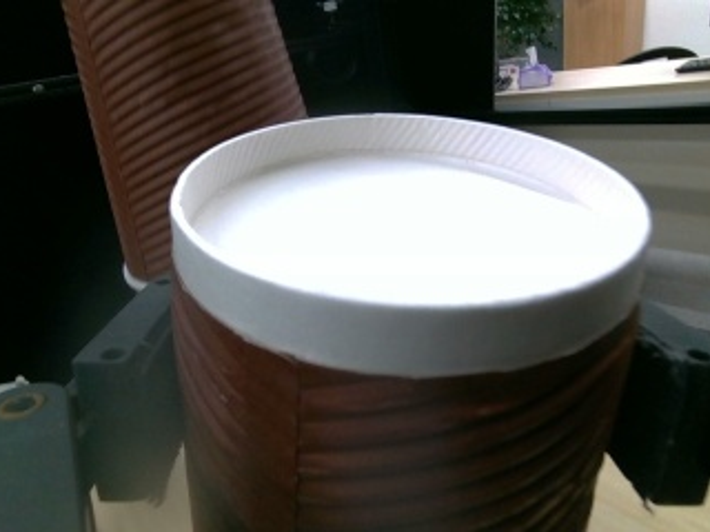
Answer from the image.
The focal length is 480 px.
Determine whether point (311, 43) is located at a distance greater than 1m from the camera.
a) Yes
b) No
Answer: a
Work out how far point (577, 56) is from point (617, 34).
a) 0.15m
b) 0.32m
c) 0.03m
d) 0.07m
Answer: b
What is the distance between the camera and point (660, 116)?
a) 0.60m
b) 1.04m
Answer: b
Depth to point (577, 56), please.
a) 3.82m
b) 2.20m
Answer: a
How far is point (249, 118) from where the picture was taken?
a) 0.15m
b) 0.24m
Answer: a
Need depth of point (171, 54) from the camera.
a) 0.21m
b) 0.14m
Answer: b
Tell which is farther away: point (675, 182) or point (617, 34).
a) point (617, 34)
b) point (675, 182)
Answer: a
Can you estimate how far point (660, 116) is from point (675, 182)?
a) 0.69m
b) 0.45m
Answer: b
